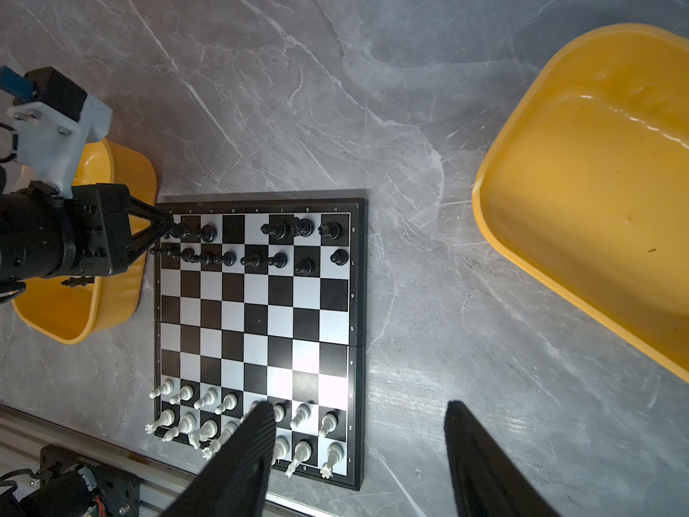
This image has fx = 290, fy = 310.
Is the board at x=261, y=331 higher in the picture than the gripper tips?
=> Yes.
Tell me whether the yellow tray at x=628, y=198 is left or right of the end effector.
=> The side of the gripper that the yellow tray at x=628, y=198 is on is the right.
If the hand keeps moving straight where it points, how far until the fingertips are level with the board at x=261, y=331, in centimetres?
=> The fingertips would draw level with the board at x=261, y=331 after a forward move of 19.6 cm.
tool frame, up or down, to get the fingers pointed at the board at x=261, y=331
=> To aim directly at the board at x=261, y=331, the end effector must shift, in its own frame, down.
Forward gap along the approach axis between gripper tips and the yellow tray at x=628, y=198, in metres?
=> The forward offset of the yellow tray at x=628, y=198 from the gripper's fingertips along the gripper's axis is 0.170 m.
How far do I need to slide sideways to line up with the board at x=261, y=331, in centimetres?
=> The lateral shift required before the jaws line up with the board at x=261, y=331 is 10.9 cm to the left.
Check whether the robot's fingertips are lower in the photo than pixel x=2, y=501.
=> No.
